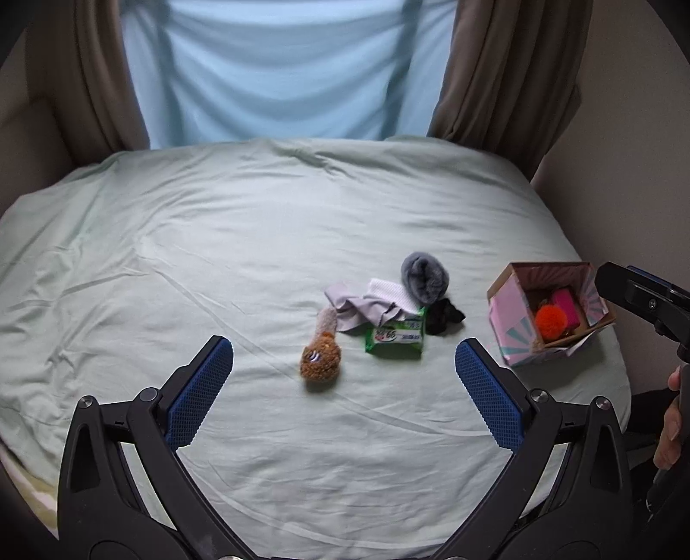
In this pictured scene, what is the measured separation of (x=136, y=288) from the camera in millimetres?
445

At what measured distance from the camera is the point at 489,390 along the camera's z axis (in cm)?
7.8

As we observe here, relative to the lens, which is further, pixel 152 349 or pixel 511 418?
pixel 152 349

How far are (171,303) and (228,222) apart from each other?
23.6 centimetres

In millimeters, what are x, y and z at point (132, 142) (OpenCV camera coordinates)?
(-811, -487, 681)

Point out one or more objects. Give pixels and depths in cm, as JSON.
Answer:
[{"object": "orange pompom", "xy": [550, 321], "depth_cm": 43.6}, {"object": "brown plush toy", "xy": [320, 361], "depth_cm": 38.1}, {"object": "grey fuzzy roll", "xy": [424, 271], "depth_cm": 47.2}, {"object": "black sock", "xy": [442, 315], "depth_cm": 46.9}, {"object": "green tissue pack", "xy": [394, 337], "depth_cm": 42.4}, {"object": "cardboard box", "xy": [509, 318], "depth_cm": 44.5}]

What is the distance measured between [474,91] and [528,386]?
0.849m

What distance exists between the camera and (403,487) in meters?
0.290

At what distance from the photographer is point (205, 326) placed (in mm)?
426

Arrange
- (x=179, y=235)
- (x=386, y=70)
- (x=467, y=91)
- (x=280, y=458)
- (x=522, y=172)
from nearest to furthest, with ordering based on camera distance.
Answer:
(x=280, y=458) < (x=179, y=235) < (x=467, y=91) < (x=386, y=70) < (x=522, y=172)

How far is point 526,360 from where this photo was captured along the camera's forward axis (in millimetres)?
398

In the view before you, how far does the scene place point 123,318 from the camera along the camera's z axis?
39.9 centimetres

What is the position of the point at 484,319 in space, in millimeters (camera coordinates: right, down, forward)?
(293, 105, 494)

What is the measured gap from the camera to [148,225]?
1.817 feet

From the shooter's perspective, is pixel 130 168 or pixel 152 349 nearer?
pixel 152 349

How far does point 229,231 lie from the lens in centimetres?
56.6

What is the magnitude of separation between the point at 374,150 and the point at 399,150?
0.264ft

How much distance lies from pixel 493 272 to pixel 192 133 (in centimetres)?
116.9
